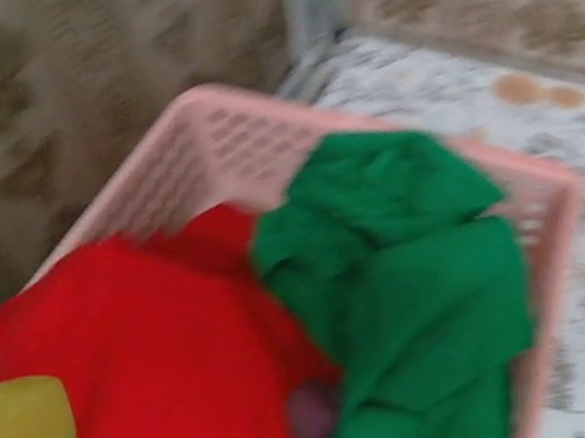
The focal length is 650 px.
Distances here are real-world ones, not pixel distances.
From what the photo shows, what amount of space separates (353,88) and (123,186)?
0.232 m

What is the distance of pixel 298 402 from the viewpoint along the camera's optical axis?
0.303 meters

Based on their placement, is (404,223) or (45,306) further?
(404,223)

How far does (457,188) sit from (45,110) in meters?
0.231

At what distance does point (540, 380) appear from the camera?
276 millimetres

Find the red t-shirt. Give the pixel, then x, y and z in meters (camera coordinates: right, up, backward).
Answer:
(158, 364), at (-0.053, -0.058, -0.274)

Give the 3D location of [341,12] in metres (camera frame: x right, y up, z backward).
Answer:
(0.047, 0.201, -0.616)

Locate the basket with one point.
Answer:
[554,211]

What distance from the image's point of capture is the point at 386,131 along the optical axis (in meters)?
0.374

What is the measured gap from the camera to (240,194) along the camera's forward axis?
0.466 meters

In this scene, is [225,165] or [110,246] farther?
[225,165]

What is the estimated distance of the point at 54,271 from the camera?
1.005 feet

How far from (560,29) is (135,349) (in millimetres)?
441

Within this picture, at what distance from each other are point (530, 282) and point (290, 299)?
0.428ft

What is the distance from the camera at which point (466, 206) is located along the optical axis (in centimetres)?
33.4

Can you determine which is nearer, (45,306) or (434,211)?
(45,306)

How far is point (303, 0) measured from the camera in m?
0.590

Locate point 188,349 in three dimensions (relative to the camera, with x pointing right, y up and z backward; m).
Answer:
(-0.042, -0.053, -0.279)

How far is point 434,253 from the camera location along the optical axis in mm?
304
